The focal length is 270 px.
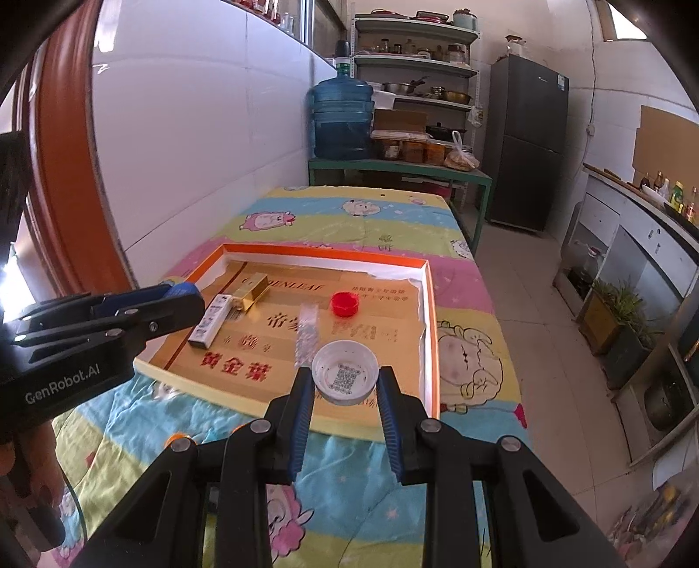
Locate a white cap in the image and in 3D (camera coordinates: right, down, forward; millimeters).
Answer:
[345, 372], at (-1, 31, 122)

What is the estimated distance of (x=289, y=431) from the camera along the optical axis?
79 millimetres

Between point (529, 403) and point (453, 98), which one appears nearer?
point (529, 403)

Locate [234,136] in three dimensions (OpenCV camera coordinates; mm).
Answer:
(-263, -399, 499)

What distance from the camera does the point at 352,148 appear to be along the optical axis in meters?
1.03

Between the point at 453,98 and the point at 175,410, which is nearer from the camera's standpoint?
the point at 175,410

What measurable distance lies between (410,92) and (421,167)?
125.6 cm

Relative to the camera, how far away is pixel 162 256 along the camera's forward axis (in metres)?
0.37

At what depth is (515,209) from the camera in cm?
176.6

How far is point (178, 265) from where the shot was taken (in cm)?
39.4

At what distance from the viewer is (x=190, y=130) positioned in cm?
35.4

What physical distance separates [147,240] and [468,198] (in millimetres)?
2456

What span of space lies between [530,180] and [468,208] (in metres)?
0.65

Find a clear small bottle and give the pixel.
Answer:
(307, 334)

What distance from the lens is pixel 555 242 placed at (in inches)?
68.54

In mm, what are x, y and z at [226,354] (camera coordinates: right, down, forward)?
(-121, 49, 249)

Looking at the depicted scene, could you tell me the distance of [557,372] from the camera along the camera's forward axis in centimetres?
80.8

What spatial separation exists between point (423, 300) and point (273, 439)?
26.6cm

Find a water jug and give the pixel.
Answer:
[343, 117]

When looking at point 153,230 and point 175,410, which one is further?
point 153,230
